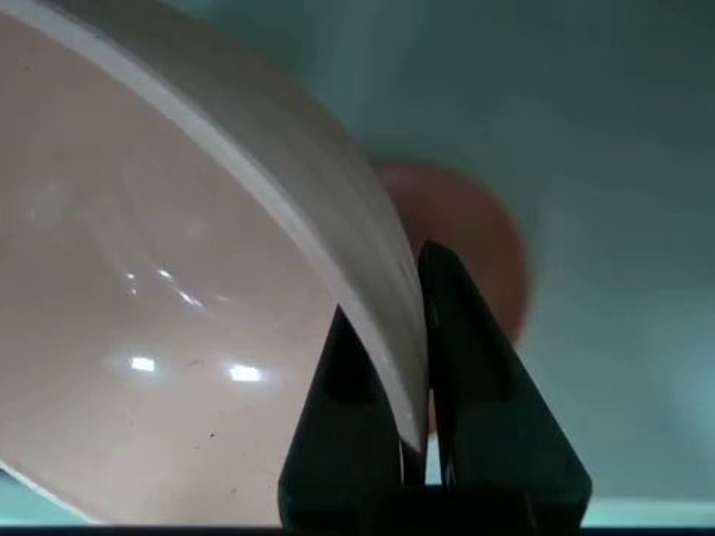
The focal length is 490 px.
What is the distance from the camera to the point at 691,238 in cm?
18.4

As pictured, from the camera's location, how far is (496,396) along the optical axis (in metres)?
0.07

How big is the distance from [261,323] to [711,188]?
0.606 feet

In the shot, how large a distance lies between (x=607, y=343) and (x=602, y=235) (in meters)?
0.05

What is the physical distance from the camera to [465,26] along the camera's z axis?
11.91 inches

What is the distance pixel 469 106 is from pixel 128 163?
7.64 inches

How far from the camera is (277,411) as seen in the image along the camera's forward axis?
0.14 m

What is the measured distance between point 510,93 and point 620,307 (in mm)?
137

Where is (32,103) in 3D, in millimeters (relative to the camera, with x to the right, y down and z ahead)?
(-77, -39, 116)

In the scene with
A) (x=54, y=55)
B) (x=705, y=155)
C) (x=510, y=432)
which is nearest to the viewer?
(x=510, y=432)

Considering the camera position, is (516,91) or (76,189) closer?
(76,189)

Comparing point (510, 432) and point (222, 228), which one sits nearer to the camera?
point (510, 432)

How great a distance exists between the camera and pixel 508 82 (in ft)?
0.87

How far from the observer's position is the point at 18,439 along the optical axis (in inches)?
5.31

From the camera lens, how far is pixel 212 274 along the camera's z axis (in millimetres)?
147

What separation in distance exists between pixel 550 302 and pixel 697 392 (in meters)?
0.06

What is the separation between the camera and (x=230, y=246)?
14.2 centimetres

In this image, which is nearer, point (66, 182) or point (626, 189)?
point (66, 182)

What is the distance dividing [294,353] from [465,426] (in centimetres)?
8.3

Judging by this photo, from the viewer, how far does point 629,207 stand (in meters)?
0.20

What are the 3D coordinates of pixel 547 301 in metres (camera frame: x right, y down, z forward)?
(0.077, 0.014, 0.194)

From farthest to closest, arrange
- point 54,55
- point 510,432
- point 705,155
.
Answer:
point 705,155 > point 54,55 > point 510,432

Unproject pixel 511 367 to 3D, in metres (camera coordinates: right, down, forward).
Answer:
(0.025, 0.016, 0.079)
